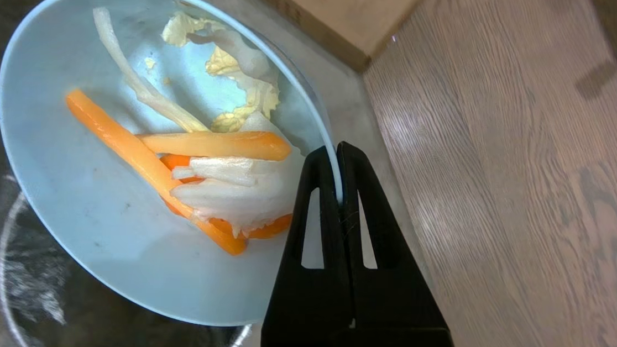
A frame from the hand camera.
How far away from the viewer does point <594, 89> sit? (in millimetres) 642 millimetres
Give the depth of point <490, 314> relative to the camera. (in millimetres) 588 millimetres
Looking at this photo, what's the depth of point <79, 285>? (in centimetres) 29.6 centimetres
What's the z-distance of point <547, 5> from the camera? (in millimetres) 661 millimetres
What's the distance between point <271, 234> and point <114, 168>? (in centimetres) 7.4 centimetres
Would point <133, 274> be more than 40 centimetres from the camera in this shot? no
